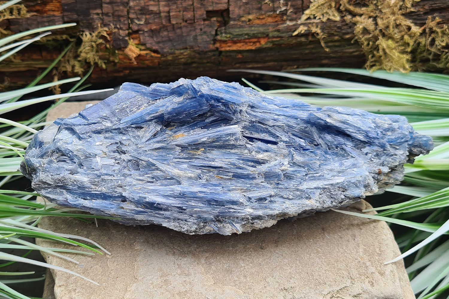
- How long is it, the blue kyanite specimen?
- 19.5 cm
